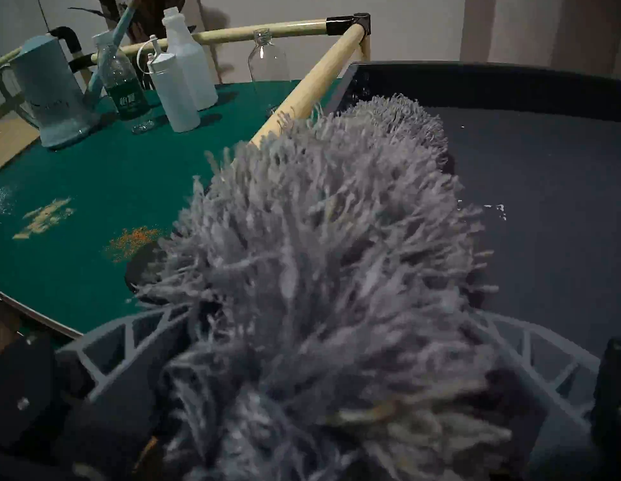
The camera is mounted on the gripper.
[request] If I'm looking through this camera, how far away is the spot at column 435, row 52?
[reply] about 120 centimetres
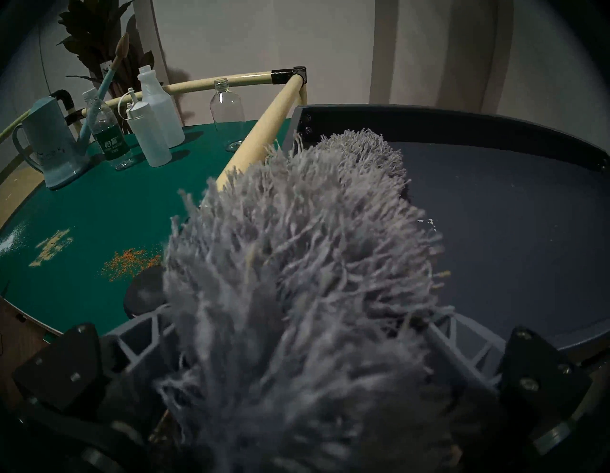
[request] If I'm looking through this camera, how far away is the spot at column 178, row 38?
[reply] about 121 centimetres
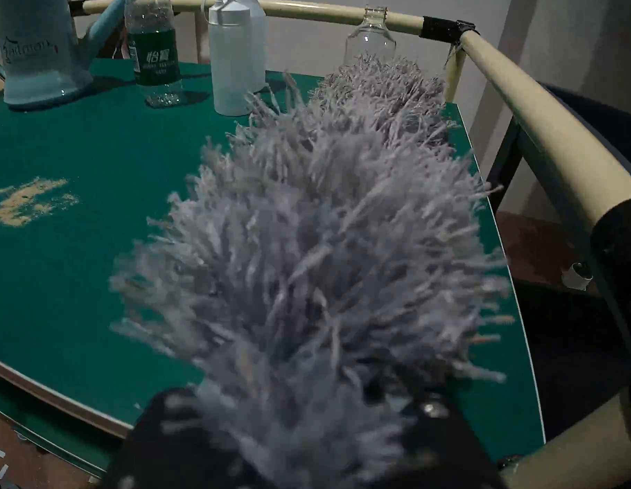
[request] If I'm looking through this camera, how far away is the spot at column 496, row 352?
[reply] about 19 centimetres
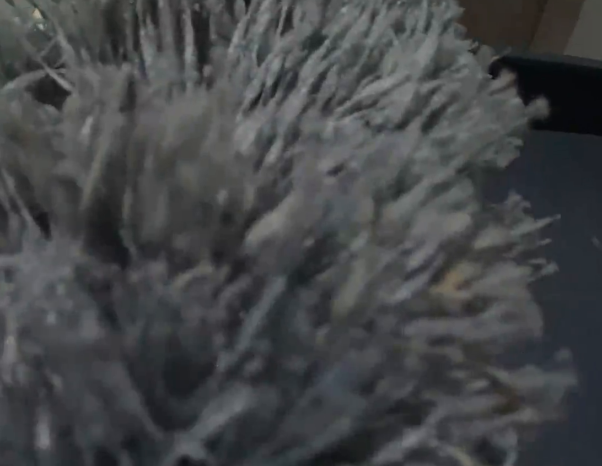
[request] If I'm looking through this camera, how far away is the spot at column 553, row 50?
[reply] about 171 centimetres
